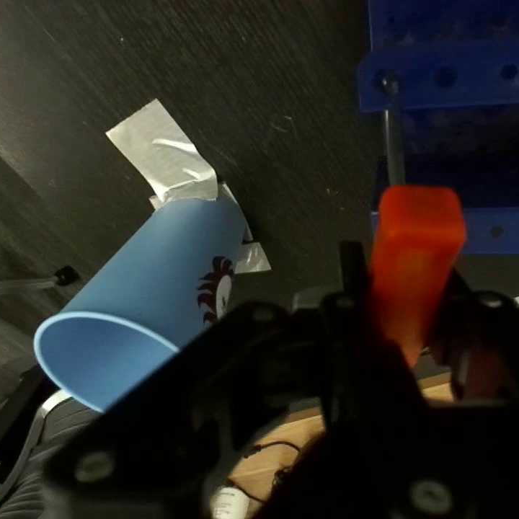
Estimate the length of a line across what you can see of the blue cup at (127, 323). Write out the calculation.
Physical span ≈ 16.3 cm
Opposite edges: (62, 388), (241, 211)
Span in pixels = √((241 - 62)² + (388 - 211)²) = 252 px
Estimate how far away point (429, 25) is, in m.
0.273
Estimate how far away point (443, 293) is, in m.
0.141
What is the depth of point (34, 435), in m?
1.757
